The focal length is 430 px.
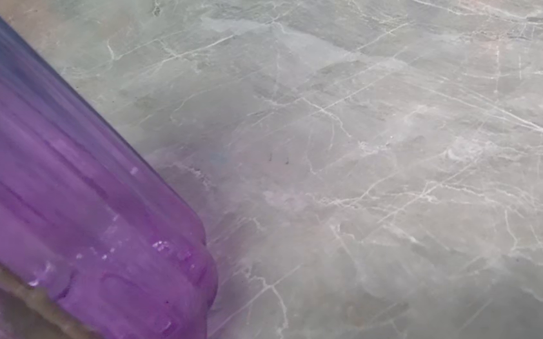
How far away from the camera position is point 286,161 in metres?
0.250

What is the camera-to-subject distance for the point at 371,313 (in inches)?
7.45

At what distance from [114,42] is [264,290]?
0.760ft

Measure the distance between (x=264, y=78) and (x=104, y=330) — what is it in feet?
0.585

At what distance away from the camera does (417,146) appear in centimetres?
23.7

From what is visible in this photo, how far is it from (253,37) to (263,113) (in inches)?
3.09

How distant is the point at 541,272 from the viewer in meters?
0.179

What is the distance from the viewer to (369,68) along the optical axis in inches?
11.21

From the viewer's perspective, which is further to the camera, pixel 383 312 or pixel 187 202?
pixel 187 202

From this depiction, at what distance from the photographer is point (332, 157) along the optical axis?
0.245 meters

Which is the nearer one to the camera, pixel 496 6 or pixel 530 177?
pixel 530 177

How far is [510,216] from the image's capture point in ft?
0.652

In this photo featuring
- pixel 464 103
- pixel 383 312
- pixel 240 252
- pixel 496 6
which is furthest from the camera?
pixel 496 6

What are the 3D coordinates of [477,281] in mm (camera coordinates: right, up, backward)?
(94, -48, -185)

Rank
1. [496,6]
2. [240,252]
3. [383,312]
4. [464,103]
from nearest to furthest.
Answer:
1. [383,312]
2. [240,252]
3. [464,103]
4. [496,6]

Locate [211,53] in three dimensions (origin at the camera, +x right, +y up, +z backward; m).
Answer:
(-0.039, 0.079, -0.326)

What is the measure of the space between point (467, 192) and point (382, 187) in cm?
4.5

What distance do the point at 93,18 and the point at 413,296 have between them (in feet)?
1.060

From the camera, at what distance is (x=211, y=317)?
0.679 feet

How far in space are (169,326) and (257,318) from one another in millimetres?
37

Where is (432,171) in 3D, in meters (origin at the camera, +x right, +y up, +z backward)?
(0.088, -0.001, -0.224)

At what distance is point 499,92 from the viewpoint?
0.248 metres
